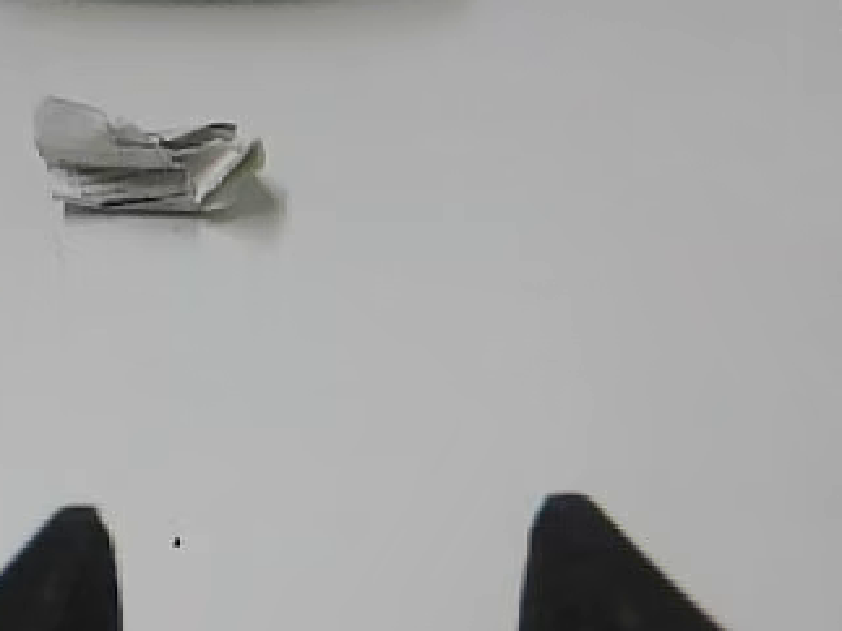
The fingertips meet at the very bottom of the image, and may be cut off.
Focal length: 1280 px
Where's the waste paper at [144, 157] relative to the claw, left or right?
Left.

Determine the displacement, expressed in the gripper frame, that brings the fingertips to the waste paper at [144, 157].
Left: 2.2 inches, down: 2.0 inches, forward: 12.6 inches.

